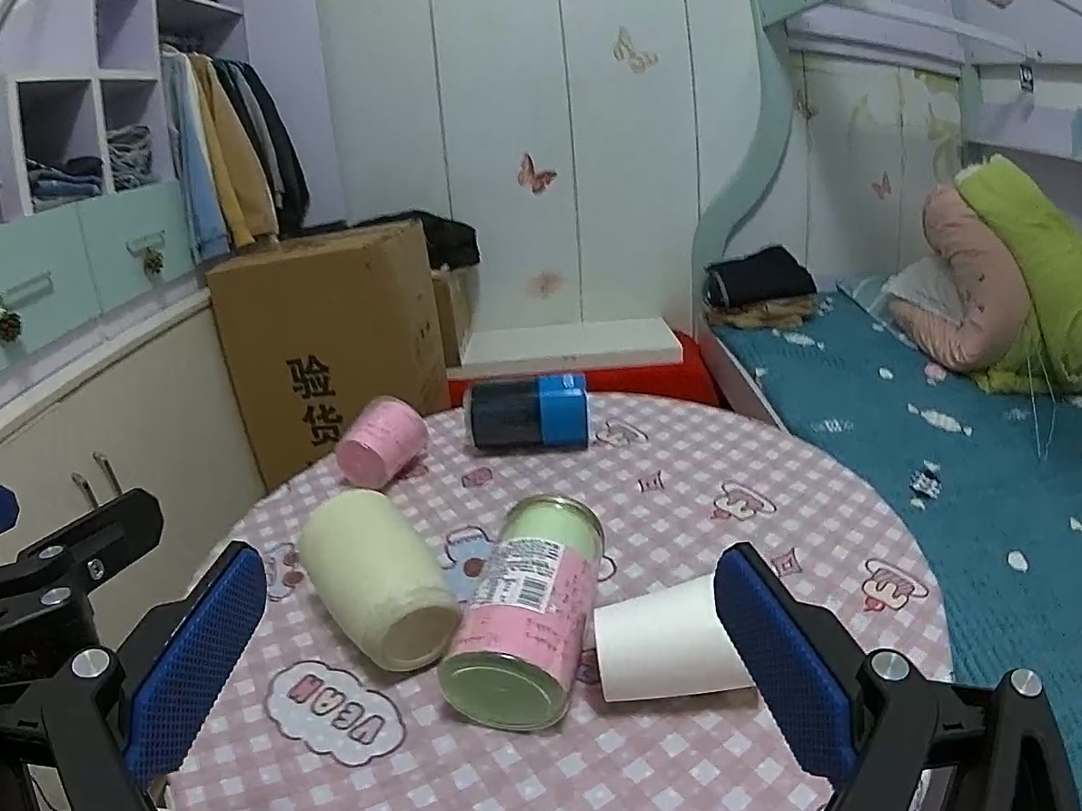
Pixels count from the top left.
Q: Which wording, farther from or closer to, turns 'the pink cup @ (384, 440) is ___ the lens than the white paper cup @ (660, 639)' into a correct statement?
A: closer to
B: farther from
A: B
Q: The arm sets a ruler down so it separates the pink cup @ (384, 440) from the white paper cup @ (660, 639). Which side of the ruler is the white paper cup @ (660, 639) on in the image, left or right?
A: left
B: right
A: B
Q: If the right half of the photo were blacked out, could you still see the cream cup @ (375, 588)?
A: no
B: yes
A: B
